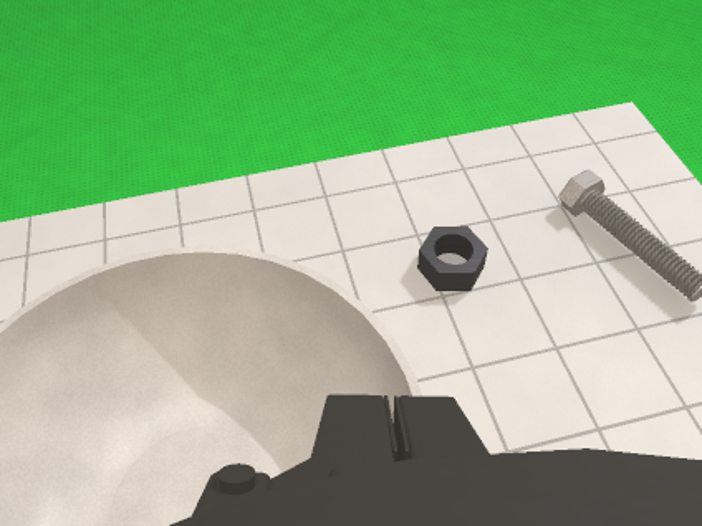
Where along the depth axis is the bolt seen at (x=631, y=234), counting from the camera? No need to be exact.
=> I'd say 0.29 m.
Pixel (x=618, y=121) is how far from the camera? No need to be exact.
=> I'd estimate 0.36 m.
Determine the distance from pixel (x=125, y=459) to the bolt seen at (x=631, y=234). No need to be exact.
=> Looks like 0.22 m.
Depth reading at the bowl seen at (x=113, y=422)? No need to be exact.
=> Maybe 0.25 m.
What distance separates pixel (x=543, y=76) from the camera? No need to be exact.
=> About 1.74 m from the camera.
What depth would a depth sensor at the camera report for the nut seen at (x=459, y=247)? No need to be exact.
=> That's 0.30 m.
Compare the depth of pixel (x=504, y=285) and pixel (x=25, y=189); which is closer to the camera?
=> It's pixel (x=504, y=285).
